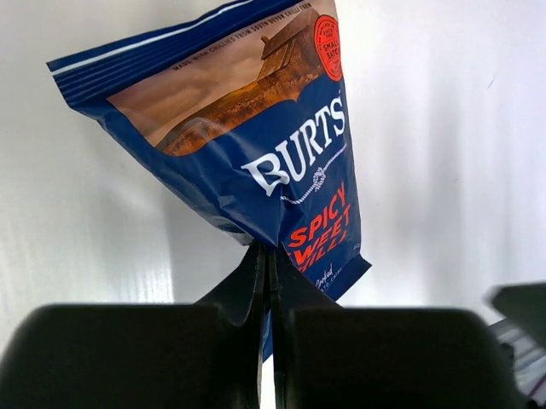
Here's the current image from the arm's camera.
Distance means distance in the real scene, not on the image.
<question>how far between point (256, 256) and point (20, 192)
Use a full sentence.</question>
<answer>In the real scene, point (256, 256) and point (20, 192) are separated by 0.149 metres, point to point.</answer>
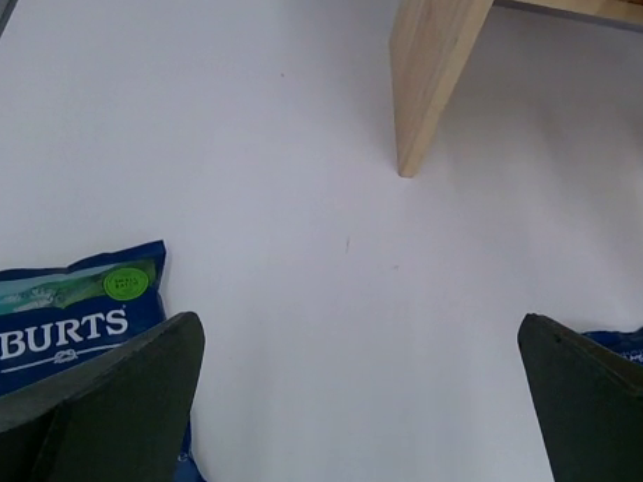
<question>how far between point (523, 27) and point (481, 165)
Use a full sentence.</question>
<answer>In the real scene, point (523, 27) and point (481, 165) are separated by 0.257 metres, point to point.</answer>
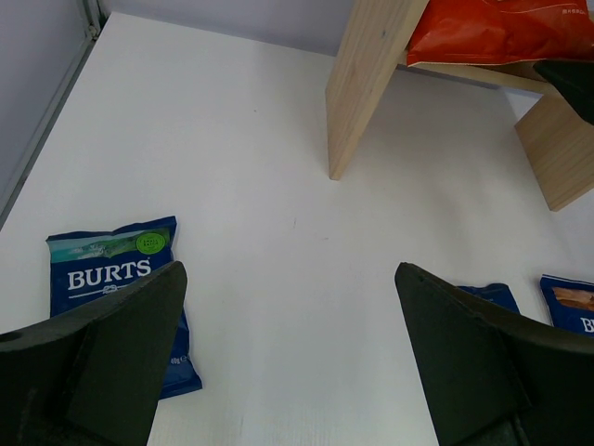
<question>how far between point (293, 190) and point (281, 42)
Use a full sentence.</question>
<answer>In the real scene, point (293, 190) and point (281, 42) are separated by 0.344 metres, point to point.</answer>
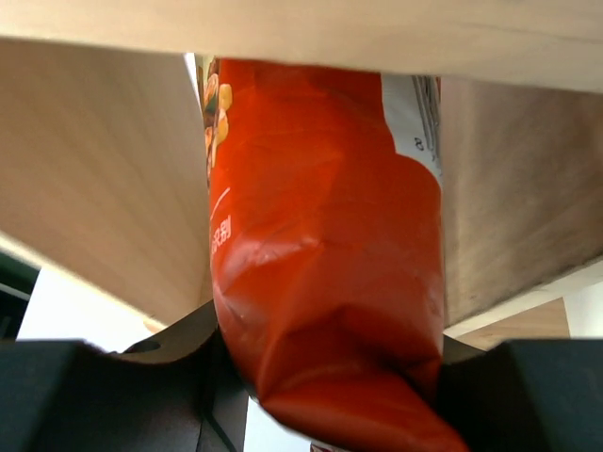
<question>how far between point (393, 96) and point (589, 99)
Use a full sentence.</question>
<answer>In the real scene, point (393, 96) and point (589, 99) are separated by 0.078 metres, point to point.</answer>
